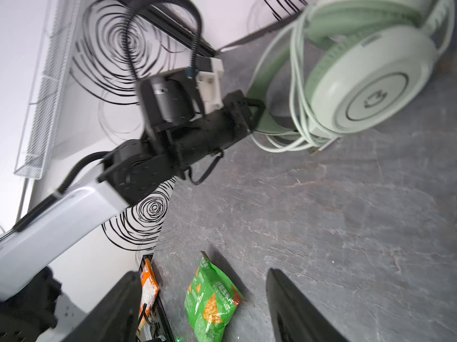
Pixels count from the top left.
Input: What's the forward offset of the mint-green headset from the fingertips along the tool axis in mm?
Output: About 115 millimeters, forward only.
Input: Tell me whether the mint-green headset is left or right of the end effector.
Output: right
